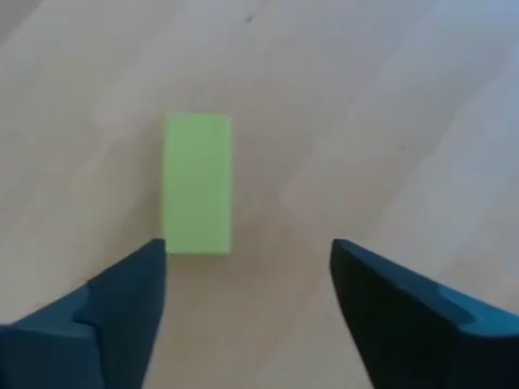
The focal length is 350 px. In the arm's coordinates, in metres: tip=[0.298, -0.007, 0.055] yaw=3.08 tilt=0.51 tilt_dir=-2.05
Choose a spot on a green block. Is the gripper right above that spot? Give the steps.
Green block: at (198, 150)
Going straight down, the gripper lands at: (209, 252)
Gap right in the image ≈ -0.006 m
Gap up in the image ≈ 0.047 m
Image right, in the arm's axes = (cos(yaw), sin(yaw)) = (cos(3.08), sin(3.08)) = (-0.998, 0.062)
Image up, in the arm's axes = (-sin(yaw), cos(yaw)) = (-0.062, -0.998)
Move = gap right · image right + gap up · image up = -0.006 · (-0.998, 0.062) + 0.047 · (-0.062, -0.998) = (0.003, -0.047) m
New position = tip + move = (0.298, -0.007) + (0.003, -0.047) = (0.301, -0.054) m
Length of the move = √(0.003² + (-0.047)²) = 0.047 m
Lined up (within 0.02 m)? 0.047 ≥ 0.02, so no
